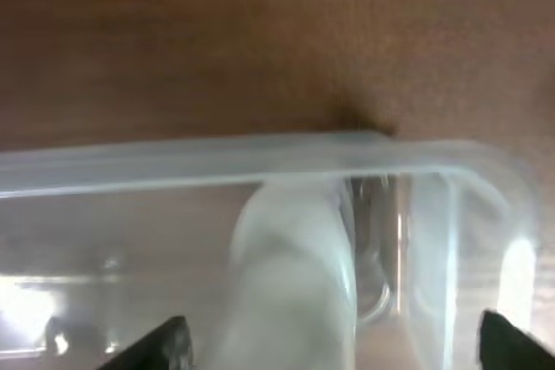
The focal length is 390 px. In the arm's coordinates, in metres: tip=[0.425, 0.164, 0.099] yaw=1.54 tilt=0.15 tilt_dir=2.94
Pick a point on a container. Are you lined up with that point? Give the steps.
Container: at (86, 232)
Spot straight below the gripper: (315, 206)
Offset right in the picture ~ -0.116 m
Offset up in the picture ~ -0.014 m
Picture right, in the arm's axes = (cos(yaw), sin(yaw)) = (cos(1.54), sin(1.54)) = (0.031, 1.000)
Picture up, in the arm's axes = (-sin(yaw), cos(yaw)) = (-1.000, 0.031)
Move = offset right * picture right + offset up * picture up = -0.116 * (0.031, 1.000) + (-0.014) * (-1.000, 0.031) = (0.010, -0.116) m
Target = tip + move = (0.425, 0.164) + (0.010, -0.116) = (0.435, 0.048) m
Length of the move = sqrt(0.010**2 + (-0.116)**2) = 0.116 m
Lined up (within 0.02 m)? 0.116 >= 0.02, so no
